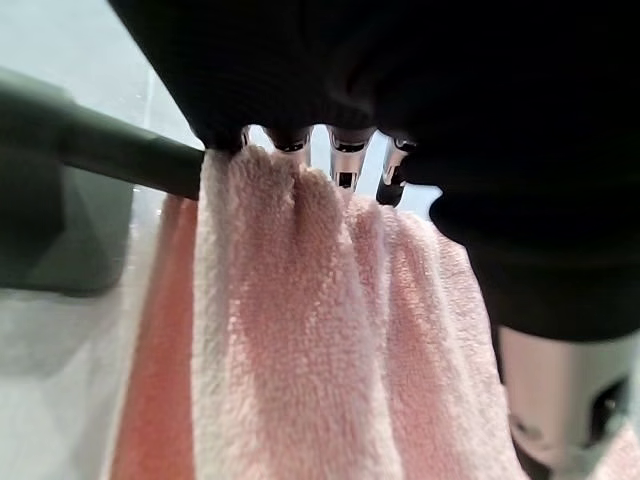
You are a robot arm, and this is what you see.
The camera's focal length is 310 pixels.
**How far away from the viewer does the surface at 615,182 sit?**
4.6 cm

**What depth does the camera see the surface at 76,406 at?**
13.1 cm

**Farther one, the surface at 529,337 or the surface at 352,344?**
The surface at 352,344

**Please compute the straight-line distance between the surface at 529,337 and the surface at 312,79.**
7.5 cm

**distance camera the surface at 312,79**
6.9 cm

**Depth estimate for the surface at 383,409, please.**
11.4 cm

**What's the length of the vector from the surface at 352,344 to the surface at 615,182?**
9.0 cm

